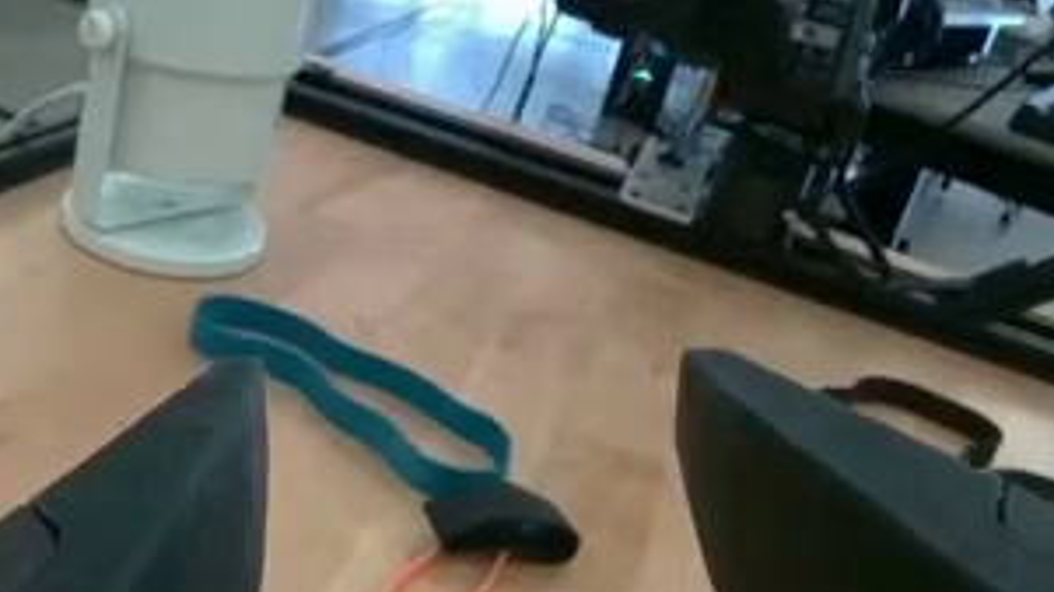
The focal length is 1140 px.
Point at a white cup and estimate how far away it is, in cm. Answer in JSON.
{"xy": [194, 47], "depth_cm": 50.0}
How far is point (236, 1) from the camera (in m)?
0.495
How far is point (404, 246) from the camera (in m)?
0.650
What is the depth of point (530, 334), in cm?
58.0
